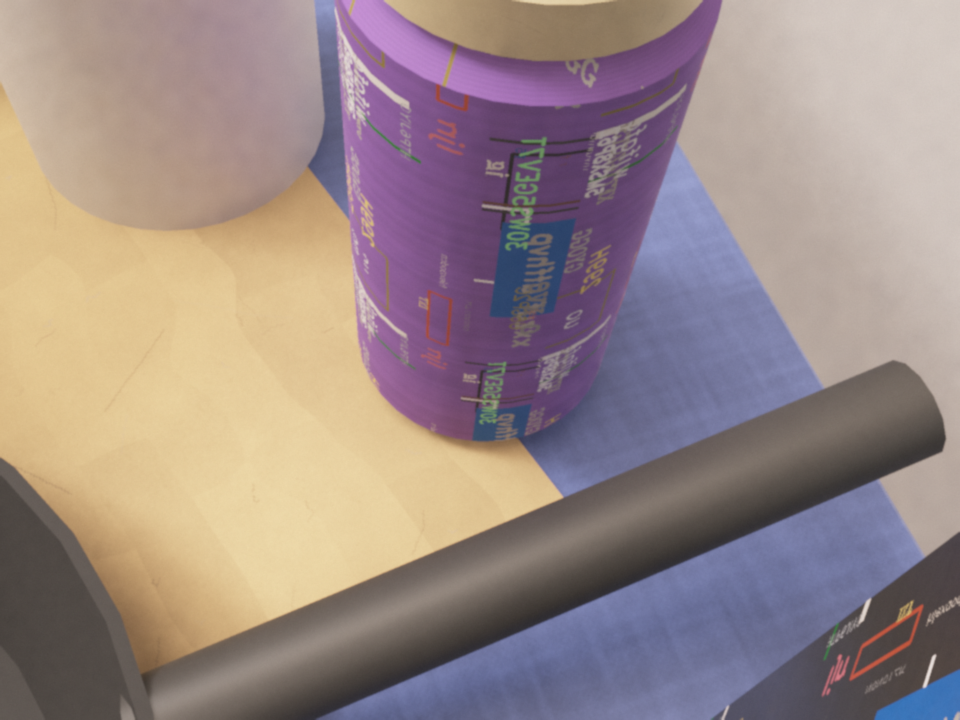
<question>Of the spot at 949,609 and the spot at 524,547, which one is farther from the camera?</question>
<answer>spot at 524,547</answer>
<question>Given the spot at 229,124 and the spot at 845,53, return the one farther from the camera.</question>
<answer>spot at 845,53</answer>
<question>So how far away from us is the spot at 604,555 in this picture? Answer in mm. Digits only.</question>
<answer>202</answer>
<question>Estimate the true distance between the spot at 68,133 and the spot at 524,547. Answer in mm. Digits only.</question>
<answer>171</answer>
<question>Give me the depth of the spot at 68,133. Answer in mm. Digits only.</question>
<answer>275</answer>
